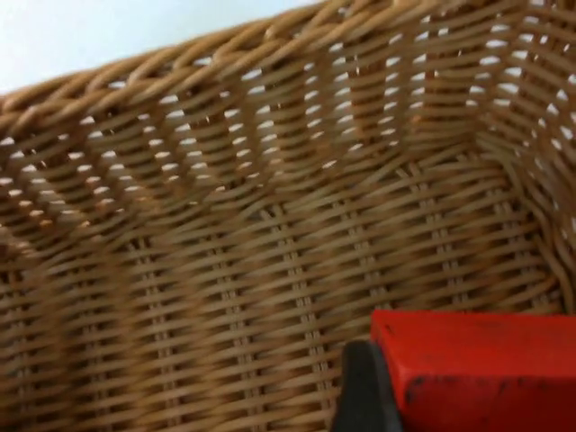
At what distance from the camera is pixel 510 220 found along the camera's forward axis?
0.599 ft

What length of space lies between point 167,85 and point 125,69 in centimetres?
1.3

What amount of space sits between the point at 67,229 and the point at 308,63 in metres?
0.099

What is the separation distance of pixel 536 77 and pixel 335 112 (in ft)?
0.202

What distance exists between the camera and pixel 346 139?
18.1 cm

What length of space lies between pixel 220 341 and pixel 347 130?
0.265 ft

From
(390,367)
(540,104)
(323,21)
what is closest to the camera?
(390,367)

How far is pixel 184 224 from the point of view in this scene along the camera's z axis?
19.2cm

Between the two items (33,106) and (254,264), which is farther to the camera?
(254,264)

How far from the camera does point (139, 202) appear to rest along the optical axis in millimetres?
184

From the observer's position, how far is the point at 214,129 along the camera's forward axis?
0.544 ft

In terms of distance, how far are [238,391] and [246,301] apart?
0.028m

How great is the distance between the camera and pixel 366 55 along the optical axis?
156 millimetres

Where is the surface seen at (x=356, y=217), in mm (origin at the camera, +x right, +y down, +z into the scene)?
(24, -5, 187)

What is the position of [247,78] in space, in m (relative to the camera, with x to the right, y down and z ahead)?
(-0.011, -0.043, 0.155)

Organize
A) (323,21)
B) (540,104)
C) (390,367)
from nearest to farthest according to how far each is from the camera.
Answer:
(390,367) < (323,21) < (540,104)

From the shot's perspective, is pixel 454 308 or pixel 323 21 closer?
pixel 323 21

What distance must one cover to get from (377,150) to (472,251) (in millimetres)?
46

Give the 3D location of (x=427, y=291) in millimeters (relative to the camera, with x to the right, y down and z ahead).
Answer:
(46, 19, 179)

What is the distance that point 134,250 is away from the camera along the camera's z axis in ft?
0.628

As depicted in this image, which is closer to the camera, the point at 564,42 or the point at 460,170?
the point at 564,42

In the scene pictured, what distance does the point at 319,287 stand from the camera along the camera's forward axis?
0.597ft

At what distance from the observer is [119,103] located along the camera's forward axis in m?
0.153
